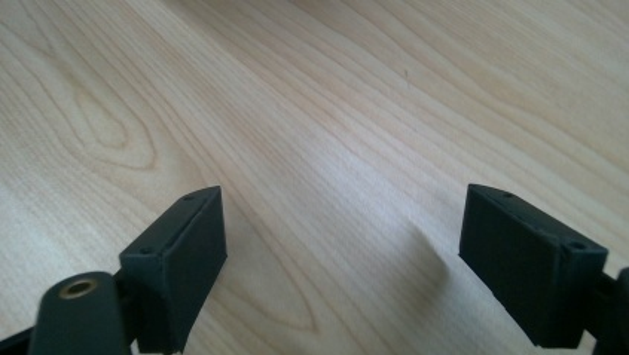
estimated depth of pixel (116, 259) ... 3.9 inches
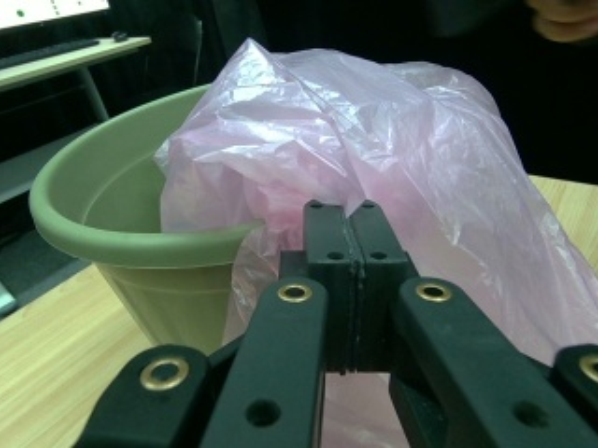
estimated depth of pixel (36, 219) ... 6.6 inches
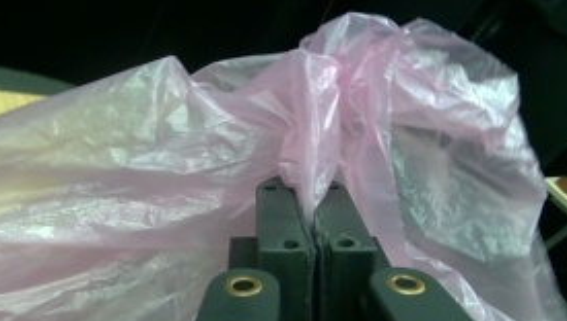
estimated depth of pixel (170, 7) ... 54.8 inches
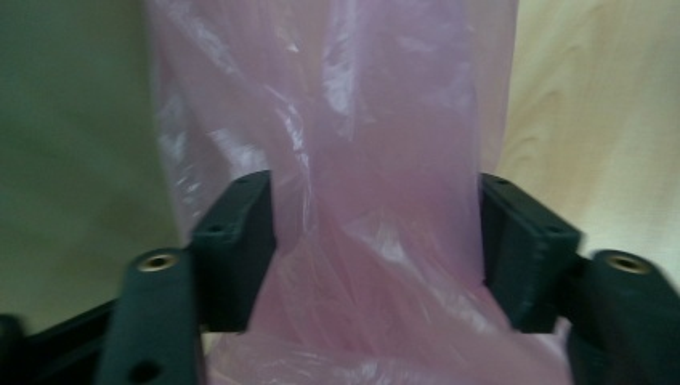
estimated depth of pixel (555, 308) ... 3.0 inches
